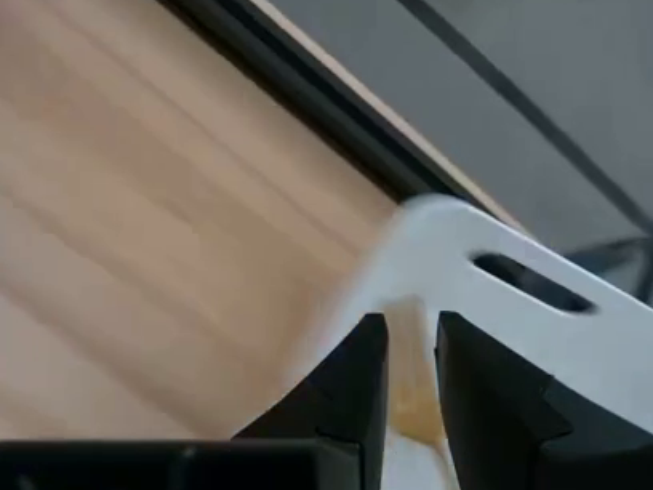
Find how much deeper point (x=423, y=12) is than point (x=224, y=402) in this image. Roughly is fine. Reply in plain English.
121 centimetres behind.
camera to point (x=175, y=242) distance pls
Roughly is fine. Reply in plain English.
Roughly 21 centimetres.
Point (x=482, y=353) vs point (x=244, y=378): is the first one nearer the camera? (Y/N)
Y
